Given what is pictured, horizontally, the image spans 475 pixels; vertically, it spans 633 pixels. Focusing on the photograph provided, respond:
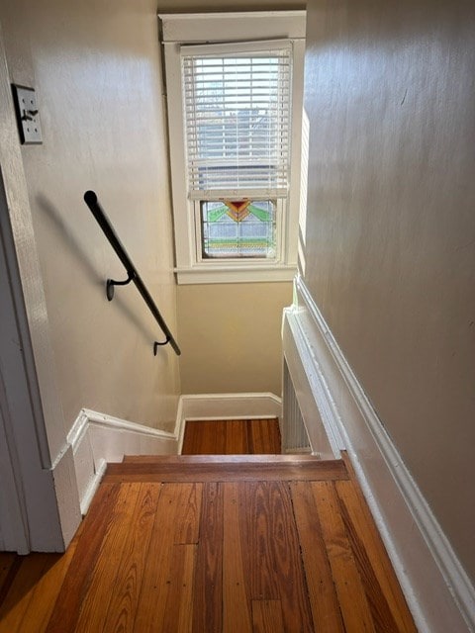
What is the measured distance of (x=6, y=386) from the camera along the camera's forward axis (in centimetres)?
100

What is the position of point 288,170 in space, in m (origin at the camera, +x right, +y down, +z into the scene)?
(0.39, -1.11, 3.47)

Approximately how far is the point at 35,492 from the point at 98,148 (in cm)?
112

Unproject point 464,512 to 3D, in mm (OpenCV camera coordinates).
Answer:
(389, 336, 777)

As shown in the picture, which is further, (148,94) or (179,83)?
(179,83)

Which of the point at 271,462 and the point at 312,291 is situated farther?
the point at 312,291

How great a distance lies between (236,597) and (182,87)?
3204 millimetres

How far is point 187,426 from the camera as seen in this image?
3982 mm

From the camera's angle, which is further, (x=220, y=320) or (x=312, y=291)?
(x=220, y=320)

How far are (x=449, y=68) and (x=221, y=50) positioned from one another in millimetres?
2787

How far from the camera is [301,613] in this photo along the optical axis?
3.24 ft

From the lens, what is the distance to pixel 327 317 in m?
1.85

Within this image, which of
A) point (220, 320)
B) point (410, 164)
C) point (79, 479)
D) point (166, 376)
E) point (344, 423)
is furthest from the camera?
point (220, 320)

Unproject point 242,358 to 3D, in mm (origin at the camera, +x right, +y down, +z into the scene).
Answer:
(48, 369, 3982)

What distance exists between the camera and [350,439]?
4.80 ft

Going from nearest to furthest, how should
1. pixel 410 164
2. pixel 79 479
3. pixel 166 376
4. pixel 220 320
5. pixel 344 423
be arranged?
pixel 410 164 → pixel 79 479 → pixel 344 423 → pixel 166 376 → pixel 220 320

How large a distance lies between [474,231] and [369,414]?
675 mm

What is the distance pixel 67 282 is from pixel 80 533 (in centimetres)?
67

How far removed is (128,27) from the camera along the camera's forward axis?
2104mm

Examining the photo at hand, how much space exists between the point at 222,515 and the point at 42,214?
929 millimetres

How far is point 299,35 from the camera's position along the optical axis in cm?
312

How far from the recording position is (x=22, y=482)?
1081 mm

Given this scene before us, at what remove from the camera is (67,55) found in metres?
1.29
